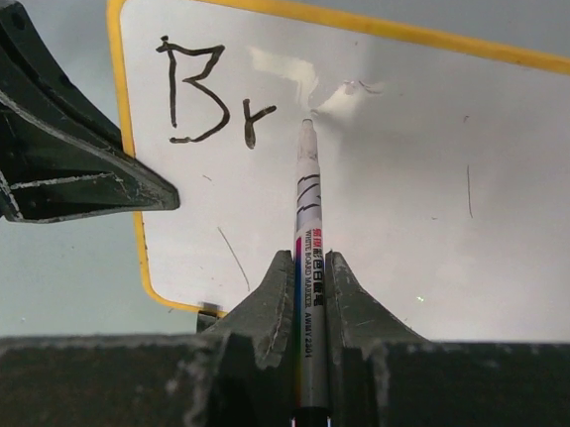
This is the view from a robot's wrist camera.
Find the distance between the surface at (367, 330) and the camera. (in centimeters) ~8.0 centimeters
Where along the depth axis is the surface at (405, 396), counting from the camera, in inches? ~1.4 inches
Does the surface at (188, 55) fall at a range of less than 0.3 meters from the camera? yes
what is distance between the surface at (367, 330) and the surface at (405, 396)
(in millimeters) ~44 millimeters
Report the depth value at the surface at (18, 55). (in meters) ~0.207 meters
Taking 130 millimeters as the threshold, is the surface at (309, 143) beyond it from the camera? yes
